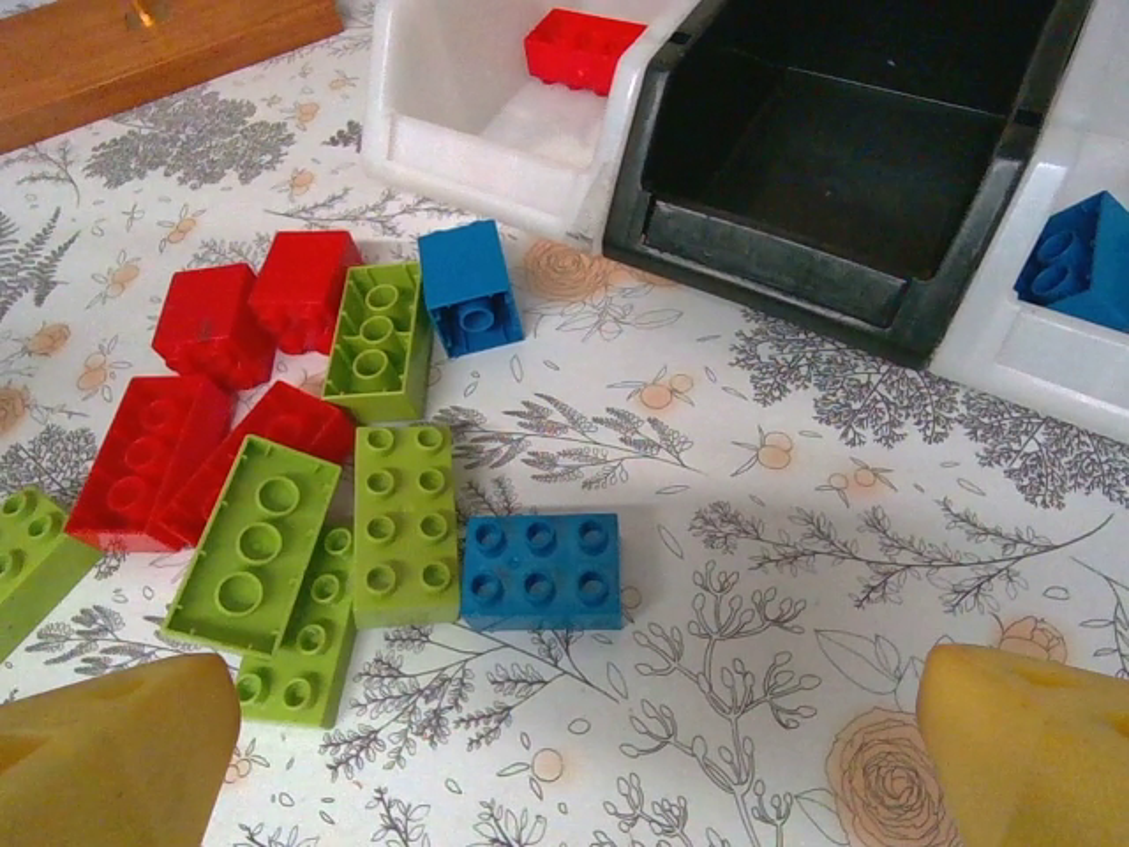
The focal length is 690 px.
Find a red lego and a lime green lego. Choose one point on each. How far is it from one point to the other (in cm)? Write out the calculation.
Red lego: pixel (170, 422), depth ≈ 25.0 cm
Lime green lego: pixel (237, 595), depth ≈ 20.4 cm
Difference in the image plane ≈ 7.0 cm
Depth difference = 25.0 − 20.4 = 4.6 cm
Straight-line distance = √(difference in the image plane² + depth difference²) = √(7.0² + 4.6²) = 8.4 cm
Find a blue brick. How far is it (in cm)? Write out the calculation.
Pixel: (538, 572)
Edges: (463, 571), (618, 571)
Span in the image = 618 − 463 = 155 px
Actual span ≈ 4.7 cm
Distance = focal length × actual span ÷ span in the image = 690 × 4.7 ÷ 155 = 20.9 cm
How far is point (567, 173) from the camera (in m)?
0.260
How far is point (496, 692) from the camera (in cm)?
21.0
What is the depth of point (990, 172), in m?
0.197
